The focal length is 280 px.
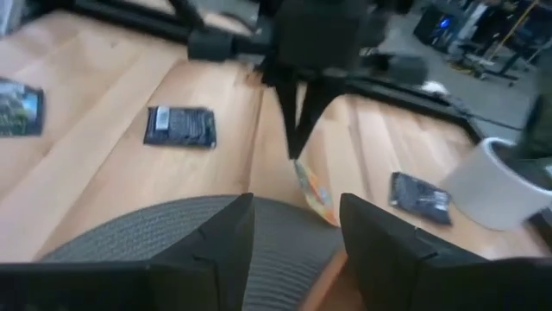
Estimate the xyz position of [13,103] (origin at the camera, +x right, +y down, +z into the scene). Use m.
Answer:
(-0.249, -0.051, 0.265)

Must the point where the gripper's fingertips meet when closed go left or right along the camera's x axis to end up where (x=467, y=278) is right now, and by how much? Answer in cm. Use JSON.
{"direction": "right", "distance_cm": 2.3}

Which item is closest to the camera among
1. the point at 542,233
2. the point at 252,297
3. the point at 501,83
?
the point at 252,297

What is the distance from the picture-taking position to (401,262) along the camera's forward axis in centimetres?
6.6

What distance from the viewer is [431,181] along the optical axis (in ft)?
1.252

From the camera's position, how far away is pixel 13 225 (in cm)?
20.0

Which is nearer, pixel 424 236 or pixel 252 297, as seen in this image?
pixel 424 236

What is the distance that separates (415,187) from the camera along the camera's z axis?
348mm

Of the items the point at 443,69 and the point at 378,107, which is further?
the point at 443,69

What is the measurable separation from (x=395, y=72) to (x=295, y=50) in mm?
91

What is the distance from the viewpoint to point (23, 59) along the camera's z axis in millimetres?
329

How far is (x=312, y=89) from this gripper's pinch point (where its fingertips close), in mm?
137

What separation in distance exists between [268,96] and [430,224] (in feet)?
0.891

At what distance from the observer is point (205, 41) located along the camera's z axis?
19.9 centimetres

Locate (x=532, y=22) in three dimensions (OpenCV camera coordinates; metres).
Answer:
(3.317, -1.718, 3.562)

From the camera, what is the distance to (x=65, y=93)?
30.8cm

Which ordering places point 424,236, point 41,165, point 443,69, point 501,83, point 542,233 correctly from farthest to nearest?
1. point 501,83
2. point 443,69
3. point 542,233
4. point 41,165
5. point 424,236

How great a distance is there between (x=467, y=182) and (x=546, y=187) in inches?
2.99

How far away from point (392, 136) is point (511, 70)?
506.6 centimetres

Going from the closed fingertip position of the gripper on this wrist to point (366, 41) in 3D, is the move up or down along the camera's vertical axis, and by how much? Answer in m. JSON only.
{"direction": "up", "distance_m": 0.082}

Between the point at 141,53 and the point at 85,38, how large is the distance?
7.9cm

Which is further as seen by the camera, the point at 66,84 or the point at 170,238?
the point at 66,84

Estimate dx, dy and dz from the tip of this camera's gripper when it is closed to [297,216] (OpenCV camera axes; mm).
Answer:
(13, 39, 164)

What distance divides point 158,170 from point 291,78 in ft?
0.510

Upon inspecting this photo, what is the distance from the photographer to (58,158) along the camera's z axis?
24.8cm

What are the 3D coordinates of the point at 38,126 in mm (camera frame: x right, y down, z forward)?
(-225, -29, 264)

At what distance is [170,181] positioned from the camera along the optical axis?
26.4cm
